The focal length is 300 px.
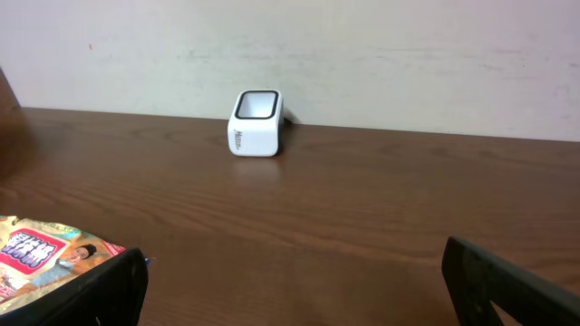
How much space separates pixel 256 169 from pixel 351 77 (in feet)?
0.836

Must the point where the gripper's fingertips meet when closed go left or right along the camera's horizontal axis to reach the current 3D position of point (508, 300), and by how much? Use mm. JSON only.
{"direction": "right", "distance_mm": 52}

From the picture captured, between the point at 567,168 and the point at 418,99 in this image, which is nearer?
the point at 567,168

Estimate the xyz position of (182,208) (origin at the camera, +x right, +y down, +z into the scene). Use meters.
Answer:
(-0.143, 0.064, 0.401)

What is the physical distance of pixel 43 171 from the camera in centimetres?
51.1

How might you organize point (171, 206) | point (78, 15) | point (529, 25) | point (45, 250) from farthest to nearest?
point (78, 15) → point (529, 25) → point (171, 206) → point (45, 250)

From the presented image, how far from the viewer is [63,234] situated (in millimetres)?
315

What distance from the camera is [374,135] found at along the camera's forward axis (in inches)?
22.35

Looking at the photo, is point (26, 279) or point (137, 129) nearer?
point (26, 279)

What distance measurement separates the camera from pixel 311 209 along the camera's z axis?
0.385m

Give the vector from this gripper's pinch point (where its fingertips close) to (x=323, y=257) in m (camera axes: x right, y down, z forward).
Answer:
(0.039, 0.068, 0.220)

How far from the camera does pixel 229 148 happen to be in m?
0.507

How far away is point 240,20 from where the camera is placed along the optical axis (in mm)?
561

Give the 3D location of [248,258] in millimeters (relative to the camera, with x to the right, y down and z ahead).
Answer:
(-42, 105, 319)

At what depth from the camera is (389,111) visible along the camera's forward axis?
1.865 ft

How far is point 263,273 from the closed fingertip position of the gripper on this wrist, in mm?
222

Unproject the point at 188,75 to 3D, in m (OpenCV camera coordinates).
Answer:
(-0.220, -0.191, 0.651)

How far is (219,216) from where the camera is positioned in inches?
15.03

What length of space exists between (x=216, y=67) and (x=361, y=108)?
0.314 metres

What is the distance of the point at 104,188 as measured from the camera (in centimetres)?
45.4

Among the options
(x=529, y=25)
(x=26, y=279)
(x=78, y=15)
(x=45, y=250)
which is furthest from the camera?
(x=78, y=15)

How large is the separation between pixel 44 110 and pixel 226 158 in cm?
66.4

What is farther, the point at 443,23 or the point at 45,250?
the point at 443,23

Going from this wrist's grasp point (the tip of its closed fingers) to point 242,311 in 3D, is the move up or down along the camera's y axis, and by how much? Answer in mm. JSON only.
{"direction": "down", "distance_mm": 101}

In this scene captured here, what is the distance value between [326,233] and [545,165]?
370 millimetres

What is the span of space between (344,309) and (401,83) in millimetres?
420

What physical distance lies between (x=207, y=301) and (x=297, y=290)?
0.283ft
